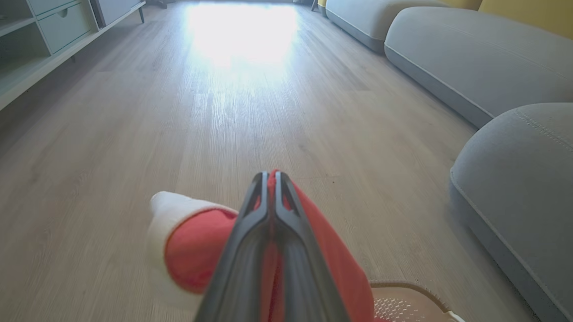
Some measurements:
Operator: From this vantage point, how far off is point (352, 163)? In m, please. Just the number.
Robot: 0.860
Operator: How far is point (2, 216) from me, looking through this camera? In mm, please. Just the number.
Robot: 616
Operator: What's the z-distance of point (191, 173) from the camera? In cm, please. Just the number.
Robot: 77.9
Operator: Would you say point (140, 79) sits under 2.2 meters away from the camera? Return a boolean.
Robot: true
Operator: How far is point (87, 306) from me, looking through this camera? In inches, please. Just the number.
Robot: 19.3
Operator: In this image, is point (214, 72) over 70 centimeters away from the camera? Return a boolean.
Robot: true
